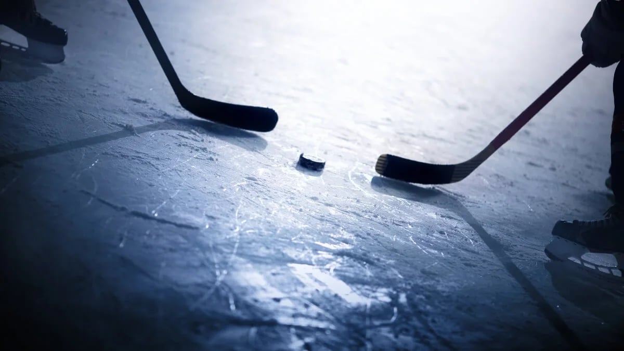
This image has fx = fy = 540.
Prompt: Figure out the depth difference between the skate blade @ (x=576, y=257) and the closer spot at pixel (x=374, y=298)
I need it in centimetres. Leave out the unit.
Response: 40.2

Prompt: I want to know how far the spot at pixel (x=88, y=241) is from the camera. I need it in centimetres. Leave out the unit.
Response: 107.3

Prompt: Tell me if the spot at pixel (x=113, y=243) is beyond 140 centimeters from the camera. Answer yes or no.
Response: No

